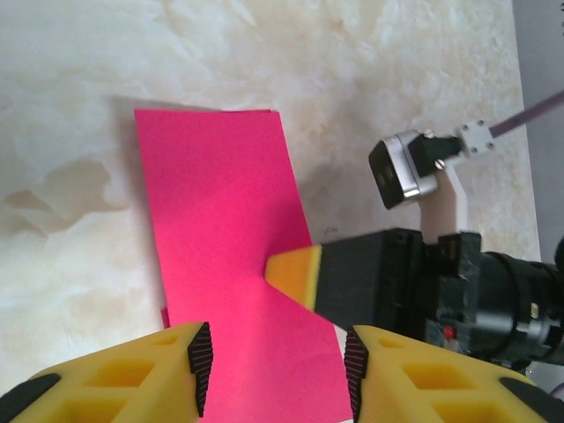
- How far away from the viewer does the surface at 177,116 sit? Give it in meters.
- Depth: 0.178 meters.
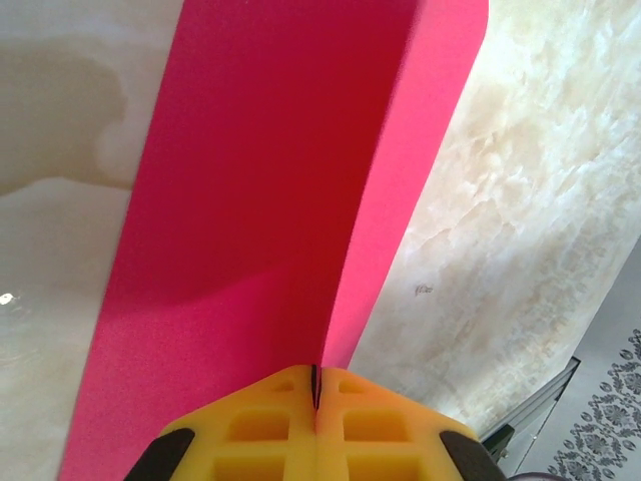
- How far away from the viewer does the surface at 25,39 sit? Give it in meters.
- Depth: 0.064 meters.
